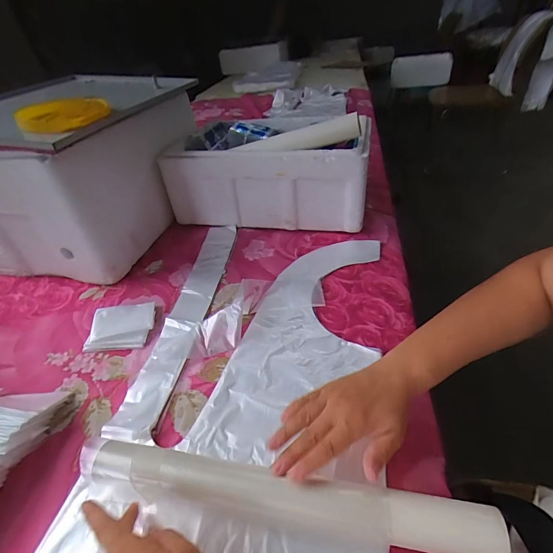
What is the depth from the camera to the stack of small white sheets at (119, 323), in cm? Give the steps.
Opposite edges: (82, 350), (154, 302)
Actual size across the line of sight ~ 12.9 cm
Size in pixels = sqrt((154 - 82)**2 + (350 - 302)**2) = 87 px
Focal length ~ 330 px
Depth = focal length * actual size / size in pixels = 330 * 12.9 / 87 = 48.9 cm
